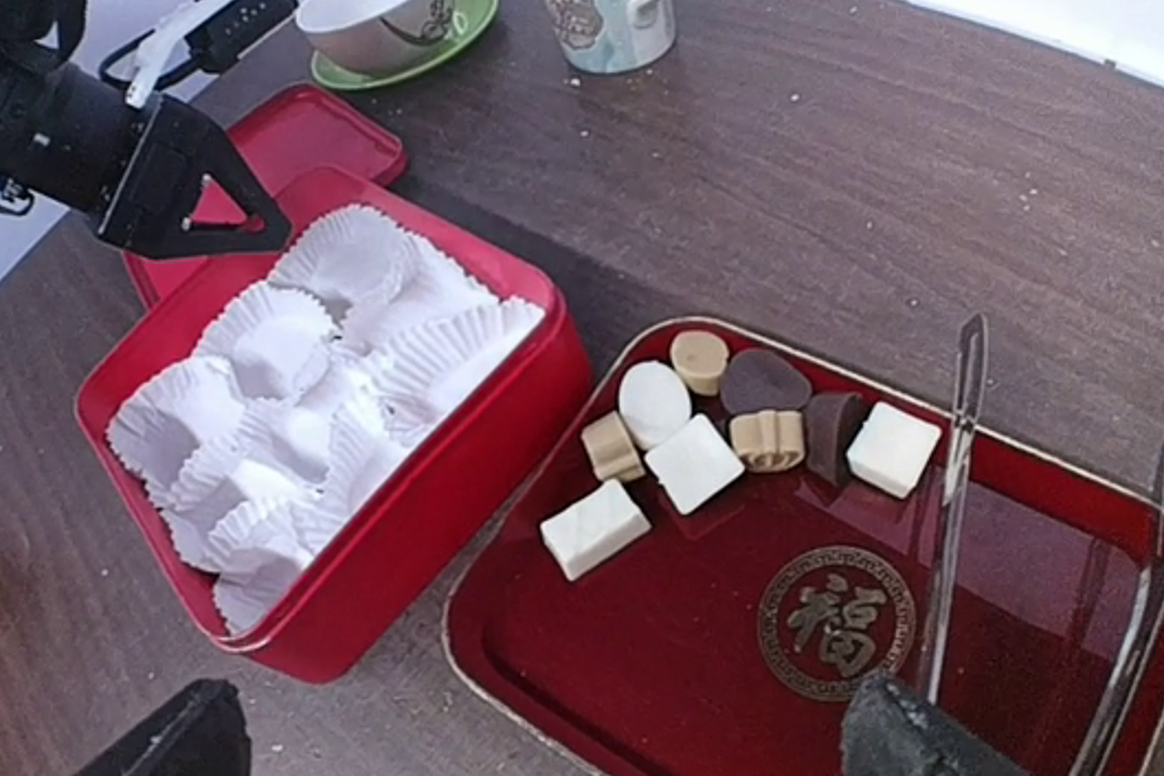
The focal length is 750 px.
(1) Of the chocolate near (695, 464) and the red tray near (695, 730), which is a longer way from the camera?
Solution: chocolate
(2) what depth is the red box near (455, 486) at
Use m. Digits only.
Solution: 0.266
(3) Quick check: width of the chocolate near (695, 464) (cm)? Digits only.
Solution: 2.8
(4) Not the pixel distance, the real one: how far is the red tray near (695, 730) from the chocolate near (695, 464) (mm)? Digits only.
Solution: 94
